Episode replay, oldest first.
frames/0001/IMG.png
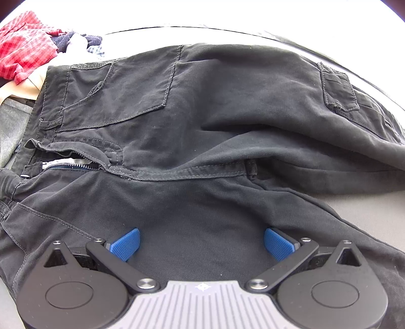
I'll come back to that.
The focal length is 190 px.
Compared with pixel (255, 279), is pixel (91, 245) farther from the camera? Yes.
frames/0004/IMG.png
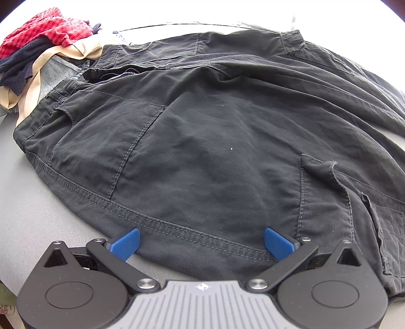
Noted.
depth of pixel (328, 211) The depth is 5.4 inches.
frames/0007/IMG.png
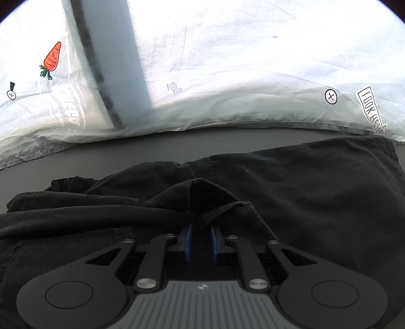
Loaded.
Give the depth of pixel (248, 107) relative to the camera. 10.5 inches.
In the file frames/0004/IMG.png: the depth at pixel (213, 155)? That's 6.6 inches.
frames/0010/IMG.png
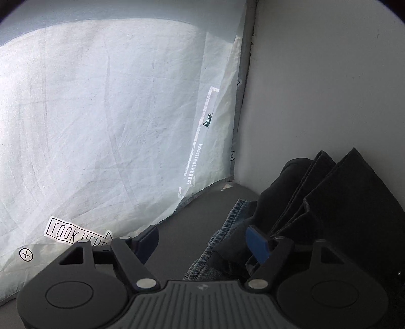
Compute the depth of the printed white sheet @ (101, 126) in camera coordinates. I'd say 8.7 inches.
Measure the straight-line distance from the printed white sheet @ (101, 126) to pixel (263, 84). Looks like 12.6 inches.
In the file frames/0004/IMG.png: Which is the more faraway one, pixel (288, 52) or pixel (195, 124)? It's pixel (288, 52).
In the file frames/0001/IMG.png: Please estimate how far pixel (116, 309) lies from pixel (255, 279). roughly 1.9 inches
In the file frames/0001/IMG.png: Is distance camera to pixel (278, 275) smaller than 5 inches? Yes.
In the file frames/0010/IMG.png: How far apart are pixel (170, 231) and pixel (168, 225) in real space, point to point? approx 0.5 inches
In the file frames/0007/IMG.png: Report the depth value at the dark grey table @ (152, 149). Approximately 9.7 inches.
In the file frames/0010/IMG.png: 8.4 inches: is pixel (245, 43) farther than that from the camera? Yes.
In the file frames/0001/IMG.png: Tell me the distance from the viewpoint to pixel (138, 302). Looks like 1.9 inches.
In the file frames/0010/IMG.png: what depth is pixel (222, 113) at Roughly 13.6 inches from the viewpoint.
